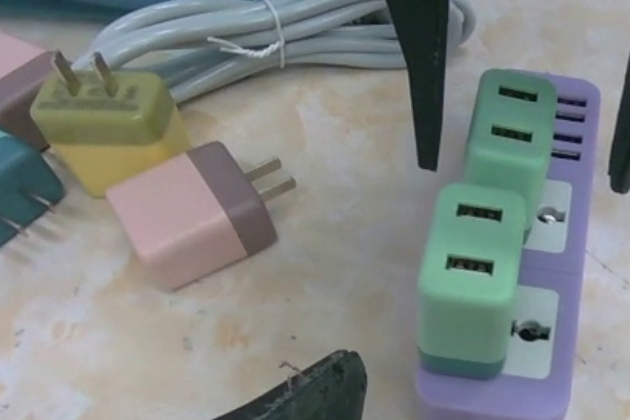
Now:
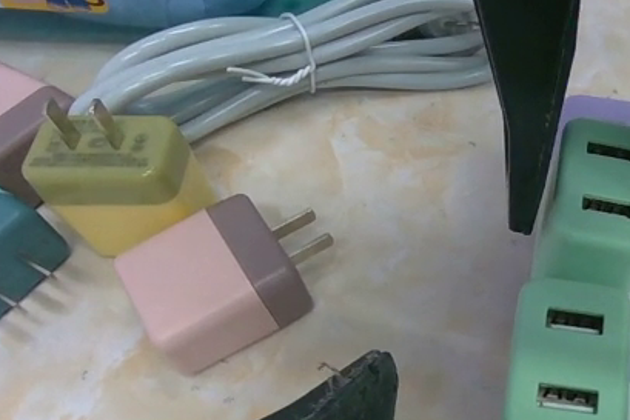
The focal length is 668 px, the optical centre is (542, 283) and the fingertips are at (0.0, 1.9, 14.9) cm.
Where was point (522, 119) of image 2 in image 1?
[415, 59]
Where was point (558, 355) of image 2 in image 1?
[465, 237]
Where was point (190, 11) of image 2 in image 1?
out of view
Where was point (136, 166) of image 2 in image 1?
[128, 111]
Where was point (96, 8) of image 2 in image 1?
out of view
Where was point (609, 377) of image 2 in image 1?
[505, 254]
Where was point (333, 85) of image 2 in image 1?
[300, 61]
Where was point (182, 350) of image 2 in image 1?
[164, 264]
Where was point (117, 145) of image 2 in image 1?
[113, 93]
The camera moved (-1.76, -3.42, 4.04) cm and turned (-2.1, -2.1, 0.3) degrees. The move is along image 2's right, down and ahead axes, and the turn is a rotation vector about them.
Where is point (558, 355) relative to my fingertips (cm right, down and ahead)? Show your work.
In image 1: (465, 237)
Lens distortion: small
With the camera's turn undone = (465, 237) rotated by (2.1, 2.1, -0.3) degrees = (489, 213)
Shift in y = 213 − 355 = -142 px
Pixels from centre = 213 − 283 = -70 px
Depth = (focal length × move down − pixels from centre × move ahead) / shift = (668 × (-3.42) − (-70) × 4.04) / (-142) = (-2284.56 − (-282.8)) / (-142) = -2001.76 / (-142) = 14.1 cm
Right of the camera = (x − centre x) × depth / focal length = (558 − 542) × 14.1 / 668 = 0.3 cm
Down from the camera = (y − centre y) × depth / focal length = (355 − 283) × 14.1 / 668 = 1.5 cm
Offset = (right, down, depth) − fingertips = (0.3, 1.5, 14.1) − (0.0, 1.9, 14.9) = (0.3, -0.4, -0.8) cm
Is that point where the fingertips would close? yes
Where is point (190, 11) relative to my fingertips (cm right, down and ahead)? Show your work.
In image 1: out of view, so can't triangulate
Depth by eye ≈ 26.6 cm
Right of the camera ≈ -14.2 cm
Down from the camera ≈ -11.0 cm
Offset = (right, down, depth) − fingertips = (-14.2, -11.0, 26.6) − (0.0, 1.9, 14.9) = (-14.2, -12.9, 11.7) cm
Is that point where the fingertips would close? no
